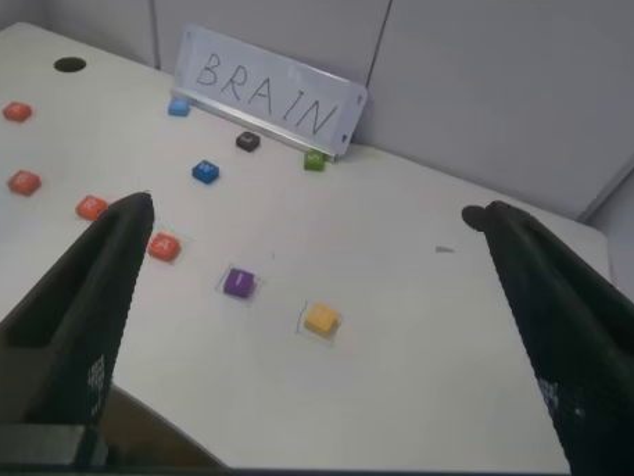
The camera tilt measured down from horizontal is 47 degrees.
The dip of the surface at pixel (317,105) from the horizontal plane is 61 degrees.
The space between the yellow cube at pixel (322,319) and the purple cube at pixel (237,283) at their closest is 7 centimetres.
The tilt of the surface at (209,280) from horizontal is 0 degrees.
